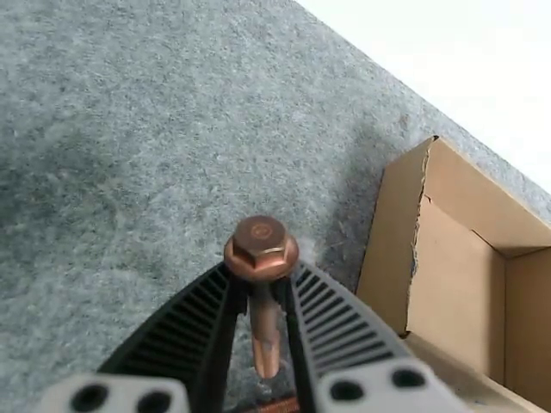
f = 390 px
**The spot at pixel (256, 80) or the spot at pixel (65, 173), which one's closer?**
The spot at pixel (65, 173), by the look of it.

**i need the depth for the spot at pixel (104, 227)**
7.5 inches, roughly.

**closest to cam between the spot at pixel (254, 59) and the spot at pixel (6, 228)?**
Going with the spot at pixel (6, 228).

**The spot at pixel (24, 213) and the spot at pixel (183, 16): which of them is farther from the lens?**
I'd go with the spot at pixel (183, 16).

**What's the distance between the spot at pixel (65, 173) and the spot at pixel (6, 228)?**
I'd say 1.4 inches.

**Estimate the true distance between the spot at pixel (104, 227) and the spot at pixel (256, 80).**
Best guess: 6.0 inches.

